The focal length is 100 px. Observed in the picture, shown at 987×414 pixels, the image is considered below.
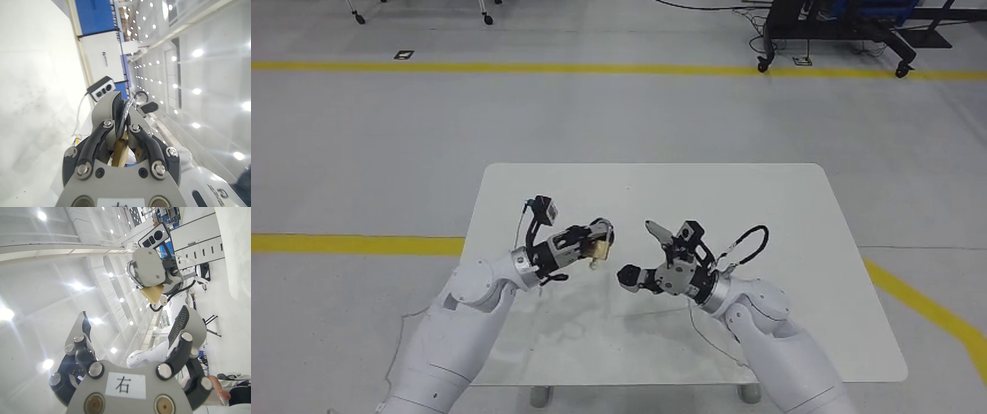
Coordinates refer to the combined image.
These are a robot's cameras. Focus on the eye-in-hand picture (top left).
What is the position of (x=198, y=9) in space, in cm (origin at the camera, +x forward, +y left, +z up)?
(452.6, -354.4, 459.4)

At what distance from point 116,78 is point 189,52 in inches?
269.87

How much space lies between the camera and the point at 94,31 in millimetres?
2523

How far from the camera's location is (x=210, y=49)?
18.007 feet

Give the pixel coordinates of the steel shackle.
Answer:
(128, 108)

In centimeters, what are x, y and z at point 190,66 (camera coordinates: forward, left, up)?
(733.5, -471.4, 269.7)

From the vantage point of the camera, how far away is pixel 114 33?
101.29 inches

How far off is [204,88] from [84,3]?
301.26 inches

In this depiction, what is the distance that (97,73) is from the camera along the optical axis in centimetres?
290.9

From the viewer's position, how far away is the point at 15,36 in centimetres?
21.0

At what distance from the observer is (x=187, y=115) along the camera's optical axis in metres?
8.74

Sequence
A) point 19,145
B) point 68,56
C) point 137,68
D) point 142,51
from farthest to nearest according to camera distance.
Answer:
point 137,68, point 142,51, point 68,56, point 19,145

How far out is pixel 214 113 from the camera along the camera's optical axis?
628.5 centimetres

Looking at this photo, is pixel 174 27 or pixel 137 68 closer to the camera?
pixel 174 27

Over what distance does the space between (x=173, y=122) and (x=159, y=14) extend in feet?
31.41

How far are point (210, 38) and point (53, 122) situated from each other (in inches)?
310.84

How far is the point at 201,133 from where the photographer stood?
7617 mm

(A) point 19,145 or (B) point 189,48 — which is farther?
(B) point 189,48
